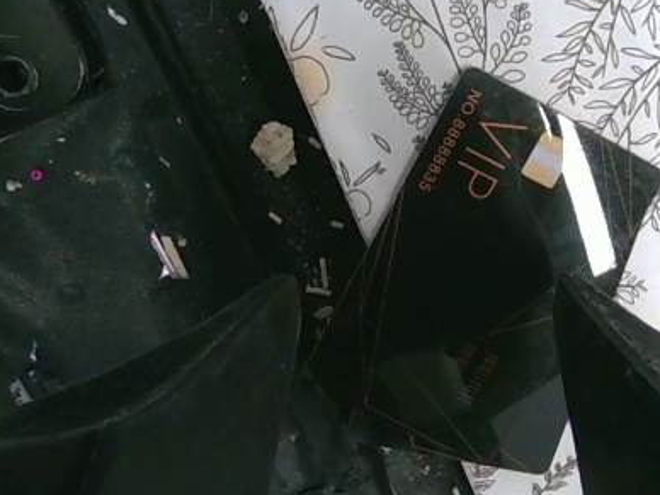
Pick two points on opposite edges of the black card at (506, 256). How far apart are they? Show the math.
Physical span ≈ 9.0 cm
Opposite edges: (411, 448), (574, 122)
Span in pixels = √((574 - 411)² + (448 - 122)²) = 364 px
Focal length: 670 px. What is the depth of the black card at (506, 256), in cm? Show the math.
Depth = focal length · physical span / span in pixels = 670 · 9.0 / 364 = 16.6 cm
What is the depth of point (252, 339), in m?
0.112
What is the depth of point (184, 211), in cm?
15.2
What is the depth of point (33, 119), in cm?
13.5
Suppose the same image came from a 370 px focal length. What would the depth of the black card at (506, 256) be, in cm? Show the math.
Depth = focal length · physical span / span in pixels = 370 · 9.0 / 364 = 9.1 cm
